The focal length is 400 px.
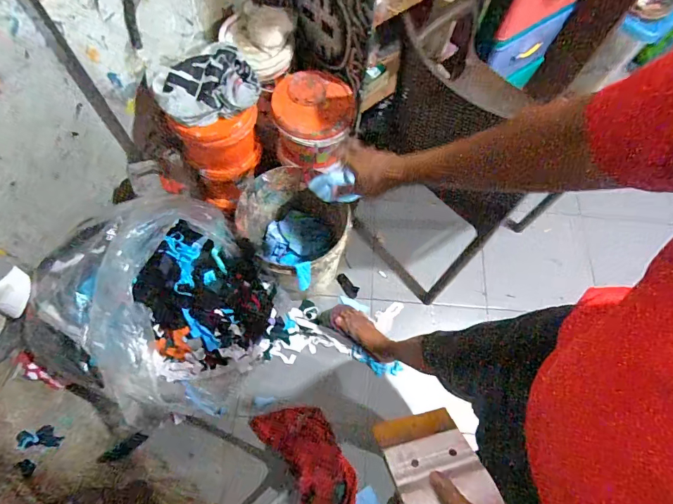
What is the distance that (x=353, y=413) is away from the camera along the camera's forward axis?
1227 mm

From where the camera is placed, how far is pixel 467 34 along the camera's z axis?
1.187 m

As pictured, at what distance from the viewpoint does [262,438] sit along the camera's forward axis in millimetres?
1169

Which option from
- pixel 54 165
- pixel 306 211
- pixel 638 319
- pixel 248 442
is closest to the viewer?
pixel 638 319

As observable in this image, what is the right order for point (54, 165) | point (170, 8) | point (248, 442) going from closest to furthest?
point (170, 8) → point (54, 165) → point (248, 442)

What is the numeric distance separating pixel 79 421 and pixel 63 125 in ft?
2.810

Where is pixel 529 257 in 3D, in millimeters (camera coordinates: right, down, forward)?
(693, 21, 1427)

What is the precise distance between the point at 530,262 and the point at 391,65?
83.4 cm

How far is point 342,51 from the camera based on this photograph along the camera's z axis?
103.5cm

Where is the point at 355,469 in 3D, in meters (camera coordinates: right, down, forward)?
(0.054, 0.633, 1.159)

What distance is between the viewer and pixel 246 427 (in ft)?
3.855

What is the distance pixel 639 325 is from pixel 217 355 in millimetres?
898

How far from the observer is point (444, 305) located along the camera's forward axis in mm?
1383

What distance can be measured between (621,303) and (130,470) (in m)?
1.313

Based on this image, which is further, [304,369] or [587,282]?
[587,282]

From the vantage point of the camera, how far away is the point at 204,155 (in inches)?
42.79

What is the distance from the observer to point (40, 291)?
1074mm

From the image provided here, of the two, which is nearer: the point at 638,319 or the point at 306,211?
the point at 638,319

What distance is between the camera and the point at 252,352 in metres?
1.164

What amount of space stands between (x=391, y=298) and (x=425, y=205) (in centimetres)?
35.4

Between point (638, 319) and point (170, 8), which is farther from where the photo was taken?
point (170, 8)

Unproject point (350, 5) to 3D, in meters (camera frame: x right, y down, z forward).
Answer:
(0.032, -0.573, 0.927)

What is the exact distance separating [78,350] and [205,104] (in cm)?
71.0
